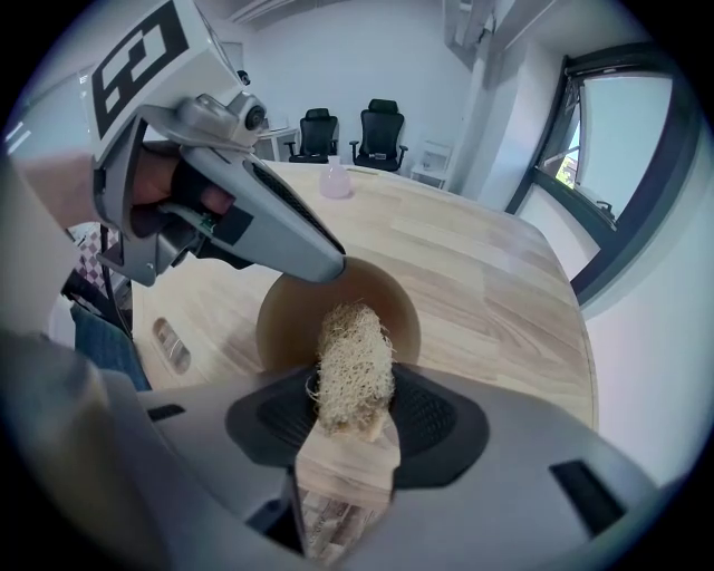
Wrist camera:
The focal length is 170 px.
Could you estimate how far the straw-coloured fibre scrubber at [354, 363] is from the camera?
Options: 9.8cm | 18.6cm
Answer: 9.8cm
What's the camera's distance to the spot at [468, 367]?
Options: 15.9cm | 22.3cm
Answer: 15.9cm
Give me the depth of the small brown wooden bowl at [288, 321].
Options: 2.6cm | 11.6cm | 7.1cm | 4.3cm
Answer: 11.6cm
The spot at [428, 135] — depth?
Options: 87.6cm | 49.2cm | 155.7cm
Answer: 155.7cm
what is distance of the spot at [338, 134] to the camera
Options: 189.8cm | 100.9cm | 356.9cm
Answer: 189.8cm
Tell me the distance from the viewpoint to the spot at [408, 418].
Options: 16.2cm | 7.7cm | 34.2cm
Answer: 7.7cm
